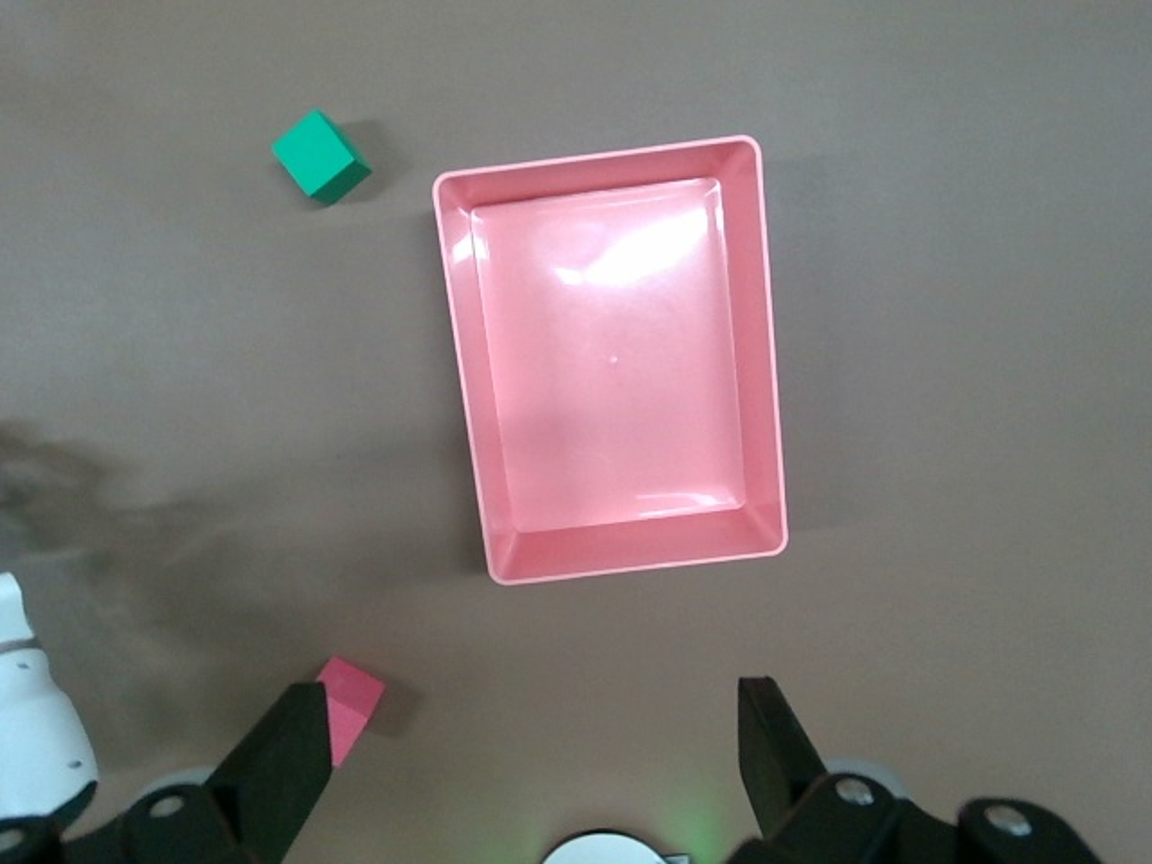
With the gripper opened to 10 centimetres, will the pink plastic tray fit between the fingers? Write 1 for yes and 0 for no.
0

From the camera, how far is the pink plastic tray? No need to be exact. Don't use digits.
Sixty-one centimetres.

